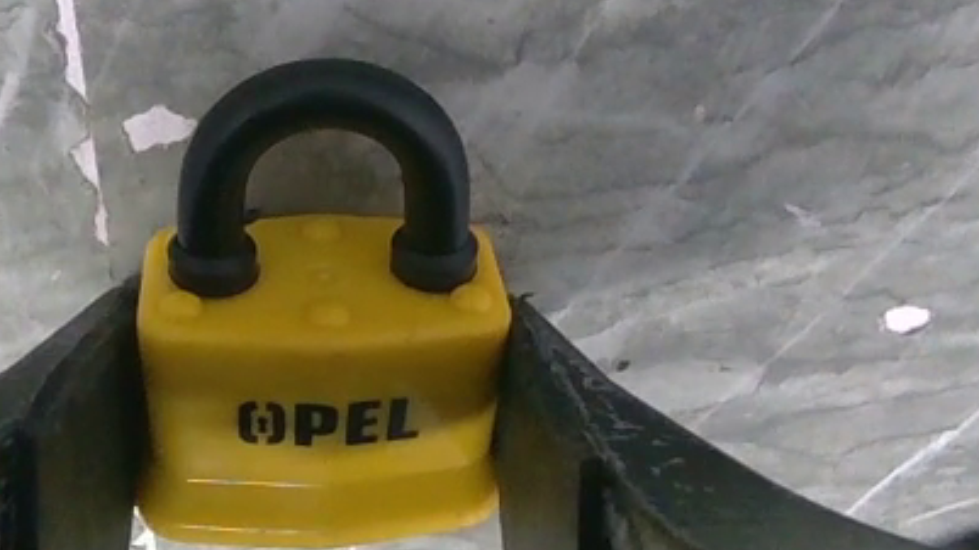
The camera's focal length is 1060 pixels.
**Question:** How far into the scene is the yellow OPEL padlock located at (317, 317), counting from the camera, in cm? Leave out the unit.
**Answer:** 12.2

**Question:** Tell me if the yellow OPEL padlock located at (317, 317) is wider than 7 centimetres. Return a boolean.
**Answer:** false

